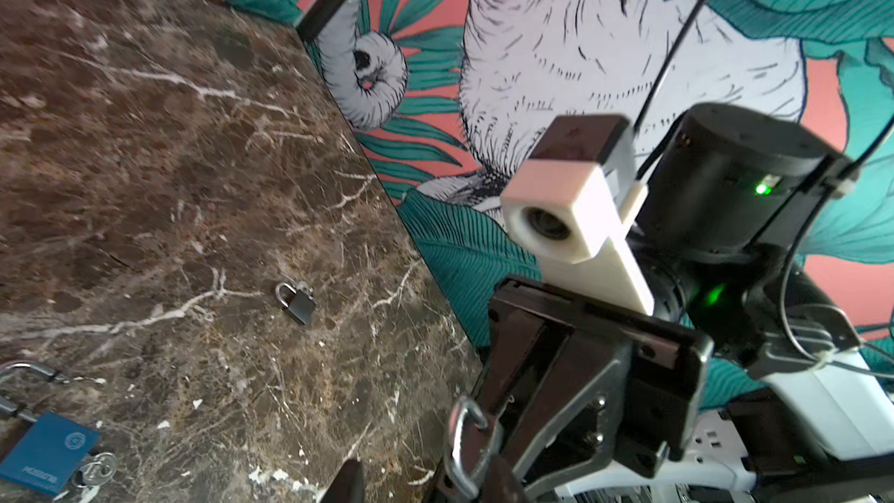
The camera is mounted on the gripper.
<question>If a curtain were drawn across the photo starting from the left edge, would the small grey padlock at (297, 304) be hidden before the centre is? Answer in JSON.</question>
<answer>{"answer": "yes"}</answer>
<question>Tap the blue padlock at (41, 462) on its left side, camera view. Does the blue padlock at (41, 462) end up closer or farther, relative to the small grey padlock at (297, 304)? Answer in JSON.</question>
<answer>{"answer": "closer"}</answer>
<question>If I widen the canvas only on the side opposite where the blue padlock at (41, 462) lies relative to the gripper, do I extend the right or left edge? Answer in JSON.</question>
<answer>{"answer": "right"}</answer>
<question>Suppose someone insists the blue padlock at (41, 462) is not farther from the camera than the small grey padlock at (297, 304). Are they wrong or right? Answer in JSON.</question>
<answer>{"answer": "right"}</answer>
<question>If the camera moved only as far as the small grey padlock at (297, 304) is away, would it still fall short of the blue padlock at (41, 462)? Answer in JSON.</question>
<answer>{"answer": "no"}</answer>
